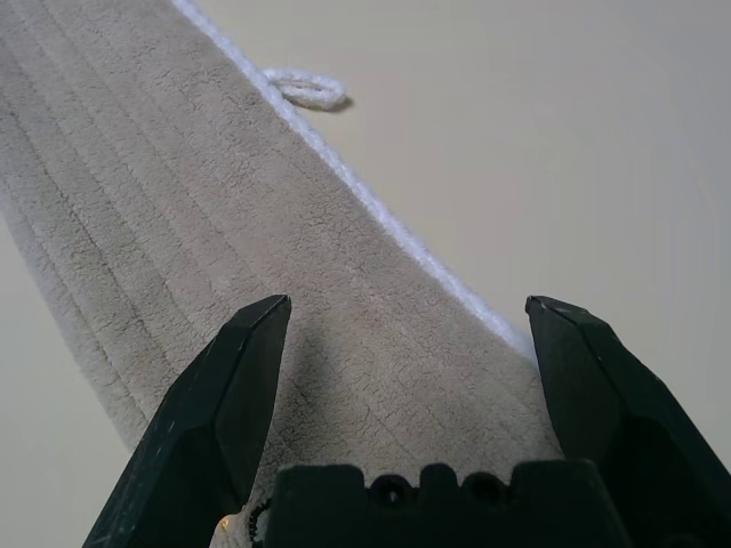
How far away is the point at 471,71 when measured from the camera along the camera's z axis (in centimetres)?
23.5

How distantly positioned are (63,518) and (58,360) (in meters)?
0.05

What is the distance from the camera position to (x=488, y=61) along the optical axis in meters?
0.24

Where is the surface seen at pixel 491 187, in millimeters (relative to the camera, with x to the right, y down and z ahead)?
(58, -39, 201)

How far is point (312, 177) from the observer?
0.19 meters

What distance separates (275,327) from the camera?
0.11 m

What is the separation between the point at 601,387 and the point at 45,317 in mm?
172

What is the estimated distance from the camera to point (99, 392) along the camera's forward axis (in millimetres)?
147

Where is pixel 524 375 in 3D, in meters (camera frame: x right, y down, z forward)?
(0.058, 0.036, 0.160)

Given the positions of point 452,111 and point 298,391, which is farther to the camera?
point 452,111

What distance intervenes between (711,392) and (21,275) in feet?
0.85

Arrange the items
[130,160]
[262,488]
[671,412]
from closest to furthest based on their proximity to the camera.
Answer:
[671,412]
[262,488]
[130,160]

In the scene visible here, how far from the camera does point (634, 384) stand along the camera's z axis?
81 mm

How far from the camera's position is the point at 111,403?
145mm

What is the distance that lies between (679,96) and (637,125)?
0.128 ft

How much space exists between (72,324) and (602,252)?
209 mm

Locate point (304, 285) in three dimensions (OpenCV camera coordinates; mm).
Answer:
(-22, 4, 169)

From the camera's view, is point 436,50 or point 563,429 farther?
point 436,50

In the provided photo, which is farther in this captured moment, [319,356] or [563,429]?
[319,356]

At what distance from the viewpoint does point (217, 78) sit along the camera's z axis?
213 mm

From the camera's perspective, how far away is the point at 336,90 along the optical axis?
8.54 inches

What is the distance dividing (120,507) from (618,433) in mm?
81

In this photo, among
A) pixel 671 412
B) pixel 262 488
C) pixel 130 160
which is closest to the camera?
pixel 671 412
